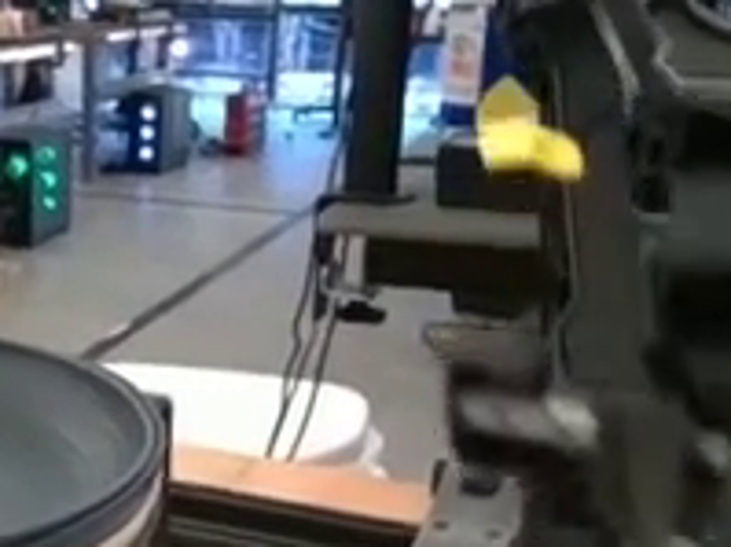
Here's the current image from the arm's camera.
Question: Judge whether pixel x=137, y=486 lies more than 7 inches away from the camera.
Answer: yes

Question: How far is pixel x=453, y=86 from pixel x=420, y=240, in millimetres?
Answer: I'd say 200 millimetres.

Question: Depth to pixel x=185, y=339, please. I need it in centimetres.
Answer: Looks like 362 centimetres.

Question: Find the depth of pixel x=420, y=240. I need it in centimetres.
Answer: Approximately 102 centimetres.

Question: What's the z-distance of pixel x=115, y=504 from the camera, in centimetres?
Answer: Approximately 32 centimetres.

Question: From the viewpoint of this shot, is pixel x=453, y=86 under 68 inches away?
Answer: yes

